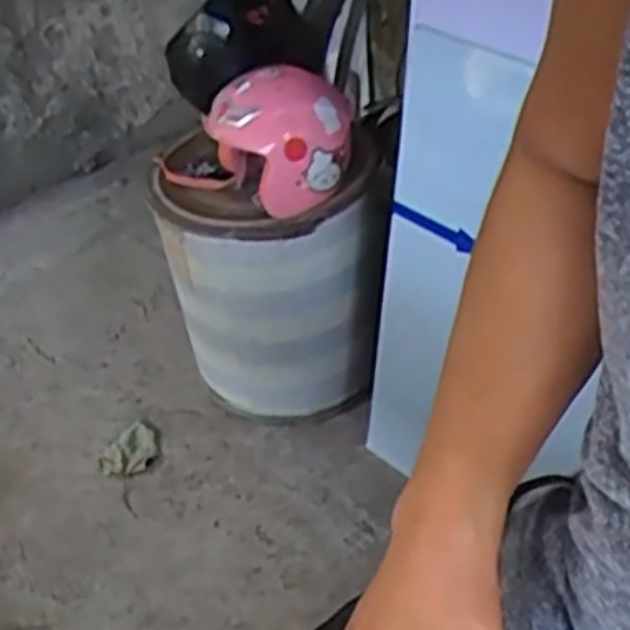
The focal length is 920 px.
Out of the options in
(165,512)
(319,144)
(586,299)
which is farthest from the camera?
(165,512)

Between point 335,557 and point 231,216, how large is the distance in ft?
1.908

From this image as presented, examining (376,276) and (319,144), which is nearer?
(319,144)

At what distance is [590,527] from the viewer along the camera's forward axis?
0.382m

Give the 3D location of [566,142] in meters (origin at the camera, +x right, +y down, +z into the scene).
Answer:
(0.123, -0.084, 0.452)

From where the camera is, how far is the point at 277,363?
1636 mm

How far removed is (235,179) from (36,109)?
100.1 centimetres

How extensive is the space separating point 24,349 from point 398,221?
0.935m

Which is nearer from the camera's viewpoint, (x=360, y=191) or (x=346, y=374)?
(x=360, y=191)

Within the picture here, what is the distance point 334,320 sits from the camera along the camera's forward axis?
1.636 metres

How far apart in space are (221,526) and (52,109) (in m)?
1.337

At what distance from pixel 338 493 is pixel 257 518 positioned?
0.148 metres

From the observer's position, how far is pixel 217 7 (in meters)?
1.633

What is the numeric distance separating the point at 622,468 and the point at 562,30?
0.201 m

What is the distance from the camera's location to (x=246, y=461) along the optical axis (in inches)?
67.53

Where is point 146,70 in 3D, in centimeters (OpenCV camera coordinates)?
(-43.7, -63.1, 249.8)

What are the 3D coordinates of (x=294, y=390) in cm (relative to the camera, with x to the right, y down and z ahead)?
(-3.7, 13.9, 168.5)

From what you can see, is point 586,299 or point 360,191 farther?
point 360,191

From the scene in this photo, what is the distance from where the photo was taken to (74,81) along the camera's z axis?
2459mm

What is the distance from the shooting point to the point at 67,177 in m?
2.527

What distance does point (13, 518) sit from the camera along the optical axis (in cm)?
161.9

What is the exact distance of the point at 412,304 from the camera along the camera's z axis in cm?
150.3

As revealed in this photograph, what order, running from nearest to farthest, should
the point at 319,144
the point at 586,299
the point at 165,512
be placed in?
1. the point at 586,299
2. the point at 319,144
3. the point at 165,512
